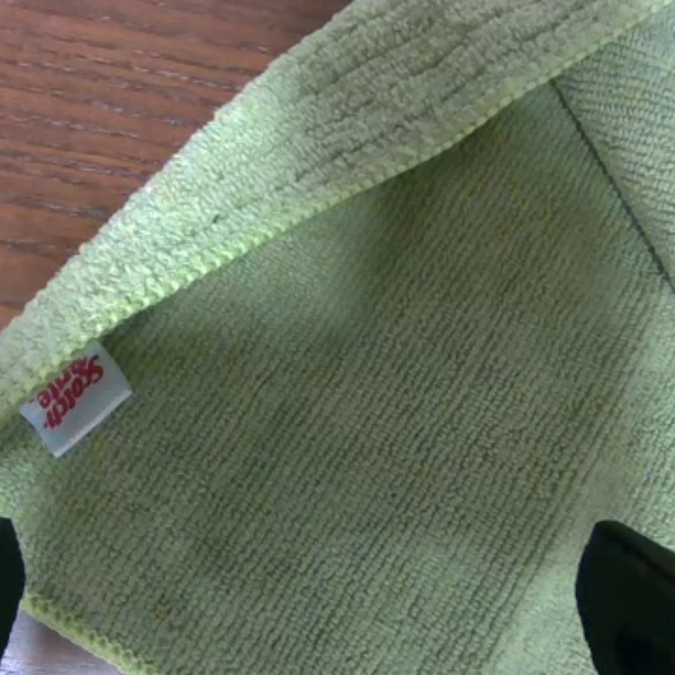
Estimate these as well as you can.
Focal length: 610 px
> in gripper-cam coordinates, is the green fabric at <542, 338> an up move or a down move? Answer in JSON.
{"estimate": "up"}
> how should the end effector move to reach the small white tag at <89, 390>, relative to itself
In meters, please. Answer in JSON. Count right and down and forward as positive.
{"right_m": -0.042, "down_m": -0.007, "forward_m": 0.037}
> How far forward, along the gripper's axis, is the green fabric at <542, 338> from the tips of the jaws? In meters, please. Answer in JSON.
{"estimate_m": 0.053}
